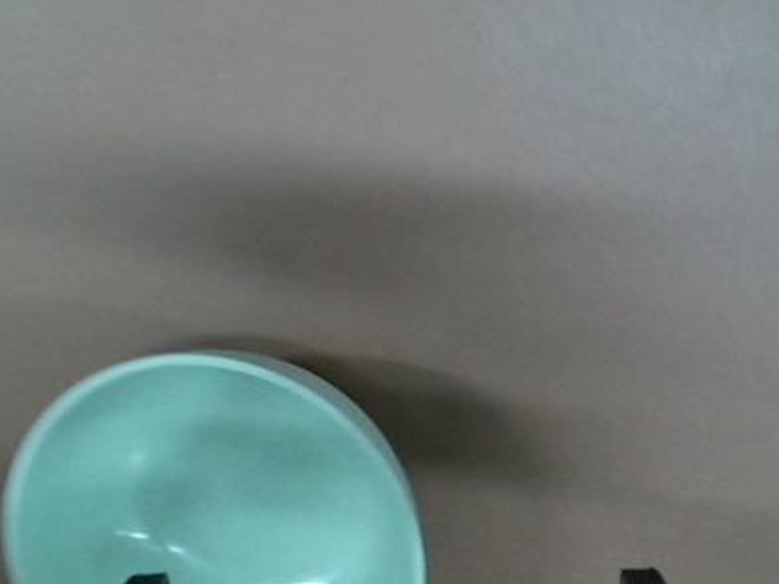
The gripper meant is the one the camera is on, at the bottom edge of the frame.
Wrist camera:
1. how far is the green bowl @ (217, 539) in front of gripper along the direction its pointing
Give it in meters. Tell me briefly.
0.121 metres in the pointing direction.
2. Looking at the image, how far left or right of the fingertips is the green bowl @ (217, 539)? Give it in meters. Tell me briefly.
Should be 0.076 metres left.
